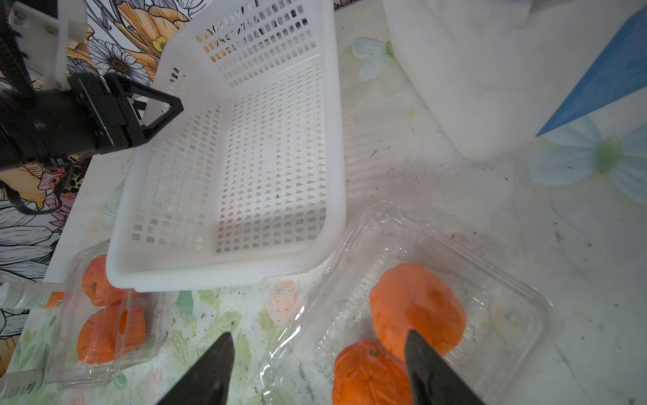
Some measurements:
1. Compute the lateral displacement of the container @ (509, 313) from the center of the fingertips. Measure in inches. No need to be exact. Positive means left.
-6
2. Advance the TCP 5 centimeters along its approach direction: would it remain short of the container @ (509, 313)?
yes
